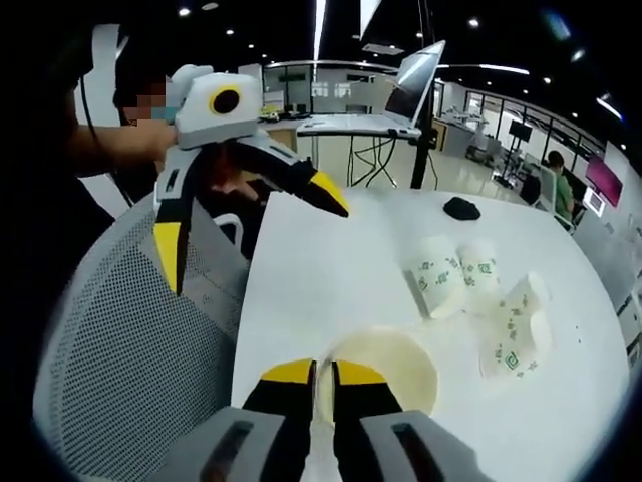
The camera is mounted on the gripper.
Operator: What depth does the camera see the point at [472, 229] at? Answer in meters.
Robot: ~0.37 meters.
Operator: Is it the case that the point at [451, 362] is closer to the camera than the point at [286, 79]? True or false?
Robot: True.
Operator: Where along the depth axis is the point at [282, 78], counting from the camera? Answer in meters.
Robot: ~4.12 meters.
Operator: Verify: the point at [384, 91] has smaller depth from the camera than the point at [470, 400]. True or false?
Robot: False.
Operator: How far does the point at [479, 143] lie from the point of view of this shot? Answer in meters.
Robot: ~3.20 meters.
